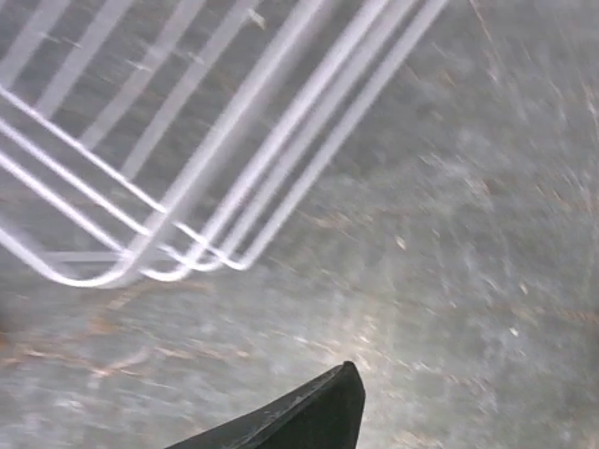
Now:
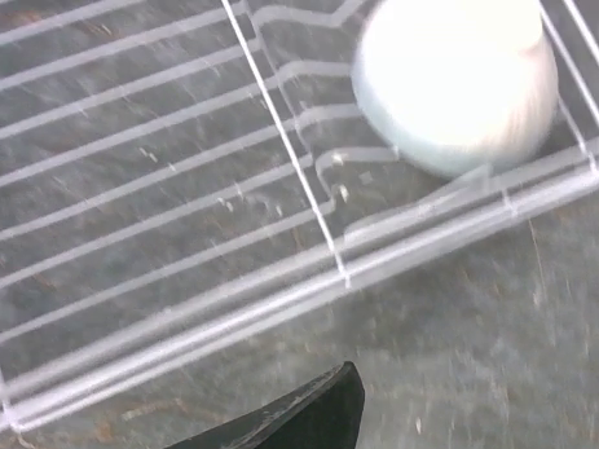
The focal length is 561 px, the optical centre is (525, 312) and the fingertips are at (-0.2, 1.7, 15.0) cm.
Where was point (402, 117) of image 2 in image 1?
out of view
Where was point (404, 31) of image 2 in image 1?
out of view
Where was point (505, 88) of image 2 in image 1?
out of view
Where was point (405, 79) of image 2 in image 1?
out of view
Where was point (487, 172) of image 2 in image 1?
out of view
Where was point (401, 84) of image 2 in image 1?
out of view
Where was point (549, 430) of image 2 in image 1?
[540, 212]
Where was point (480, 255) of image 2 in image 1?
[420, 44]
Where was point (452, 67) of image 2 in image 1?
out of view
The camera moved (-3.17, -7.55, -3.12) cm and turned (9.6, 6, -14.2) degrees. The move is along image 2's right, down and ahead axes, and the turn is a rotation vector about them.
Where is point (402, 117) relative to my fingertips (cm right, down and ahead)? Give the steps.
In image 1: out of view, so can't triangulate
Estimated depth ≈ 27.0 cm
Right of the camera = (x − centre x) × depth ÷ focal length = (402 − 525) × 27.0 ÷ 561 = -5.9 cm
Down from the camera = (y − centre y) × depth ÷ focal length = (117 − 312) × 27.0 ÷ 561 = -9.4 cm
From the fingertips = (right, down, depth) − fingertips = (-5.9, -9.4, 27.0) − (-0.2, 1.7, 15.0) = (-5.7, -11.1, 12.0) cm
Between the fingers? no
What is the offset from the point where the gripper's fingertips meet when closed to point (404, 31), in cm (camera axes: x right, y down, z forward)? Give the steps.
In image 1: out of view, so can't triangulate
Estimated depth ≈ 27.9 cm
Right of the camera = (x − centre x) × depth ÷ focal length = (404 − 525) × 27.9 ÷ 561 = -6.0 cm
Down from the camera = (y − centre y) × depth ÷ focal length = (31 − 312) × 27.9 ÷ 561 = -14.0 cm
From the fingertips = (right, down, depth) − fingertips = (-6.0, -14.0, 27.9) − (-0.2, 1.7, 15.0) = (-5.8, -15.7, 12.9) cm
Between the fingers? no
